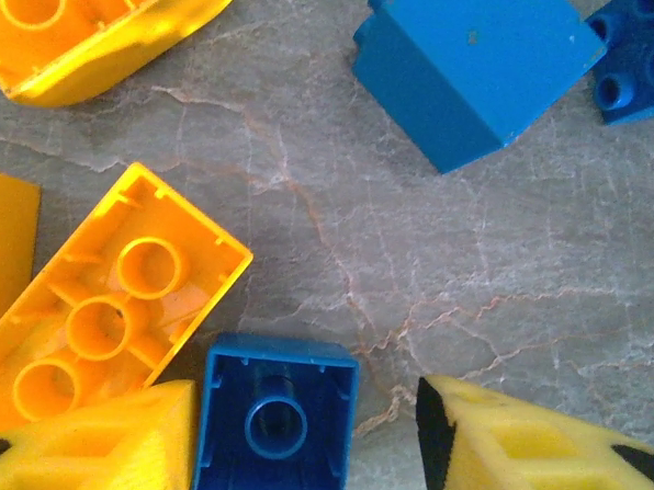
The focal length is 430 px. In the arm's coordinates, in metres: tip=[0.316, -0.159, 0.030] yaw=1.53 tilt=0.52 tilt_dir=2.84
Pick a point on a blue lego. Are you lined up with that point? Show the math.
Blue lego: pixel (465, 57)
Going straight down, the gripper lands at: (304, 394)
Error right in the picture ≈ 0.032 m
Error up in the picture ≈ 0.071 m
Picture right, in the arm's axes = (cos(yaw), sin(yaw)) = (cos(1.53), sin(1.53)) = (0.041, 0.999)
Picture up, in the arm's axes = (-sin(yaw), cos(yaw)) = (-0.999, 0.041)
Move = error right × picture right + error up × picture up = 0.032 × (0.041, 0.999) + 0.071 × (-0.999, 0.041) = (-0.070, 0.035) m
Goal = tip + move = (0.316, -0.159) + (-0.070, 0.035) = (0.246, -0.124) m
Length of the move = √((-0.070)² + 0.035²) = 0.078 m
Lined up (within 0.02 m)? 0.078 ≥ 0.02, so no
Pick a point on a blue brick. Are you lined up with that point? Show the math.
Blue brick: pixel (627, 22)
Going straight down, the gripper lands at: (304, 394)
Error right in the picture ≈ 0.084 m
Error up in the picture ≈ 0.090 m
Picture right, in the arm's axes = (cos(yaw), sin(yaw)) = (cos(1.53), sin(1.53)) = (0.041, 0.999)
Picture up, in the arm's axes = (-sin(yaw), cos(yaw)) = (-0.999, 0.041)
Move = error right × picture right + error up × picture up = 0.084 × (0.041, 0.999) + 0.090 × (-0.999, 0.041) = (-0.086, 0.088) m
Goal = tip + move = (0.316, -0.159) + (-0.086, 0.088) = (0.230, -0.071) m
Length of the move = √((-0.086)² + 0.088²) = 0.123 m
Lined up (within 0.02 m)? 0.123 ≥ 0.02, so no
